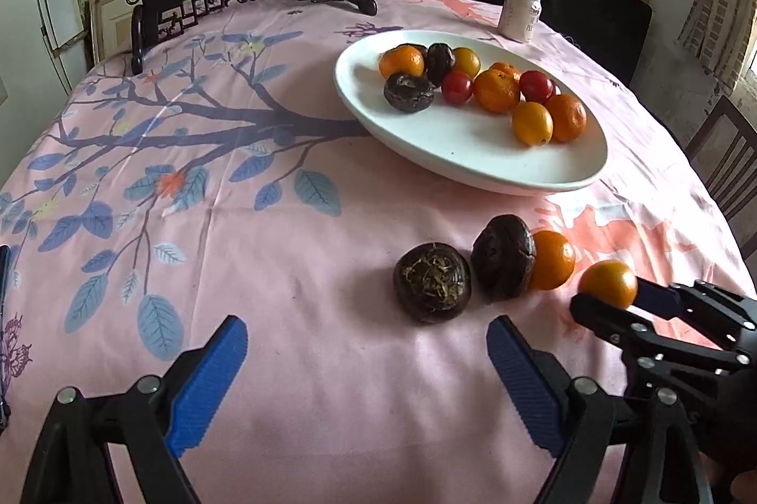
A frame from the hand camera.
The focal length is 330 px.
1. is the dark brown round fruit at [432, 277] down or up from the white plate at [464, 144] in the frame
down
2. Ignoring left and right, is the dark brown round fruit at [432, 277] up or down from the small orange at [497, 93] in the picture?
down
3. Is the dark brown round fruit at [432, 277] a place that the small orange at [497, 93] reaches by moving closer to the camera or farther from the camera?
closer
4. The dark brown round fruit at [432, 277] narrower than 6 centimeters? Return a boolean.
true
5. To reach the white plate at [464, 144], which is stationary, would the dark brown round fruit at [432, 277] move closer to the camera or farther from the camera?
farther
